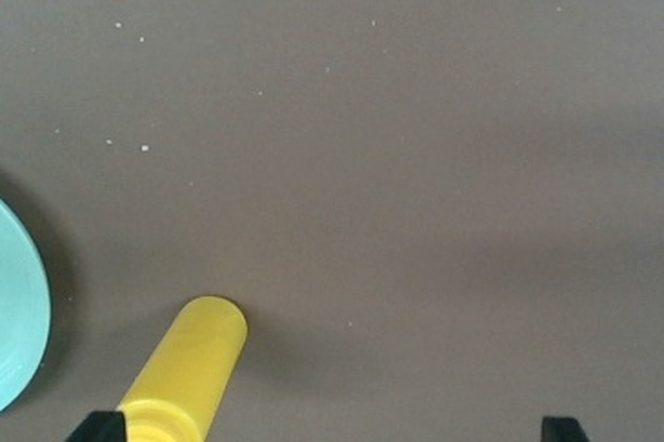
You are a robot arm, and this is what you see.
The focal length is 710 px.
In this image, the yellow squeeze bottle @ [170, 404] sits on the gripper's left.
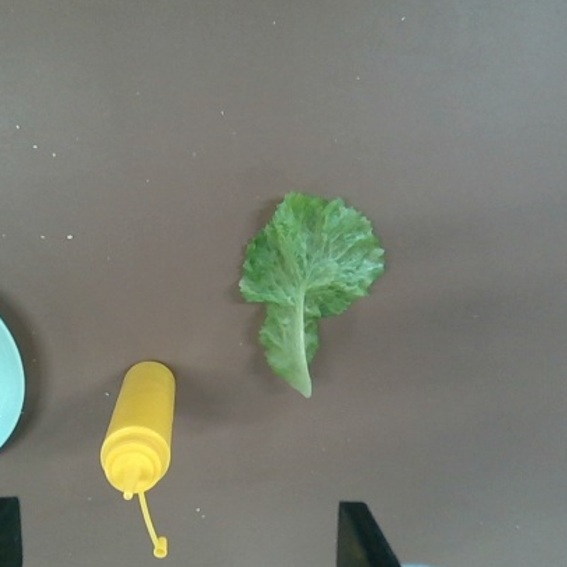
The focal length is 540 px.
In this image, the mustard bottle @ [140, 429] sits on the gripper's left.
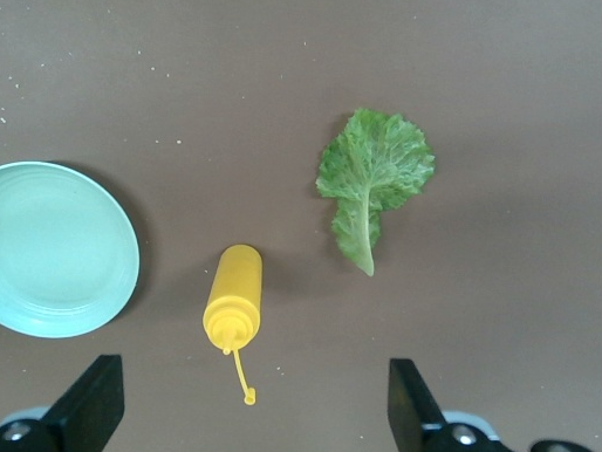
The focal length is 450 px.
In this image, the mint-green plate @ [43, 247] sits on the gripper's left.
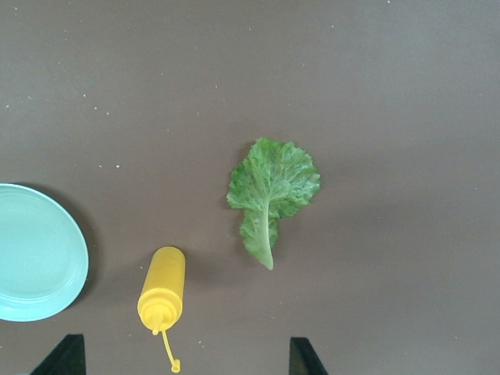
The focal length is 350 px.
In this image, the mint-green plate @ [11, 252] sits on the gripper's left.
